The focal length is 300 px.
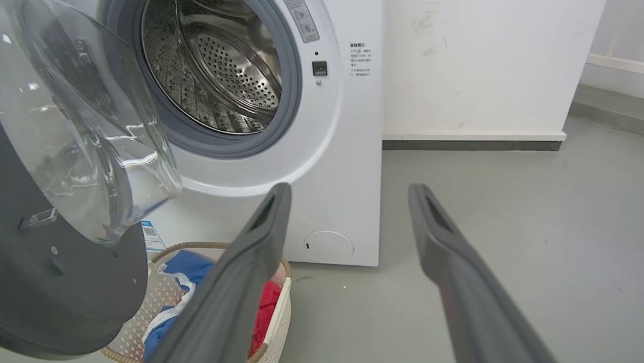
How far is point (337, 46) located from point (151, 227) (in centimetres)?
60.1

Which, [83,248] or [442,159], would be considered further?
[442,159]

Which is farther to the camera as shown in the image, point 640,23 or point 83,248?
point 640,23

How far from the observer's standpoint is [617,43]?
3.800 feet

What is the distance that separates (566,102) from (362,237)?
897mm

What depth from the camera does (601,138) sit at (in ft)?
3.535

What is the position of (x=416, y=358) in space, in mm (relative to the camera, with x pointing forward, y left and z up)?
(551, -177, -333)

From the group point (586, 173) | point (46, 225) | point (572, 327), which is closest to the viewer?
point (46, 225)

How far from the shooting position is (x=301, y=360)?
0.575m

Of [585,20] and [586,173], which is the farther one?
[586,173]

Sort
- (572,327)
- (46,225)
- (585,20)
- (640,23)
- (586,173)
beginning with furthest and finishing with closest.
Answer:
(640,23)
(586,173)
(585,20)
(572,327)
(46,225)

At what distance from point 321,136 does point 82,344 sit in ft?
1.302

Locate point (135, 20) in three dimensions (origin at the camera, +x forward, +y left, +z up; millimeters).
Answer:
(516, 319, 275)

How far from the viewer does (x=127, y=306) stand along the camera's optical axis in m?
0.283

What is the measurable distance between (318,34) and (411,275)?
0.556 metres

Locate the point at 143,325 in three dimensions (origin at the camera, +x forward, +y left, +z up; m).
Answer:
(0.580, 0.335, -0.271)

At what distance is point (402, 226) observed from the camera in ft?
2.712

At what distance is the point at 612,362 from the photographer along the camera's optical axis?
0.492 metres

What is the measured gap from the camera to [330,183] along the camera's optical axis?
0.564m

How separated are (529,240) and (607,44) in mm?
1150

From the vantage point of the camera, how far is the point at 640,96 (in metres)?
1.198

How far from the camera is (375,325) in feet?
2.005

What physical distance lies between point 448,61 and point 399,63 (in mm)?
160
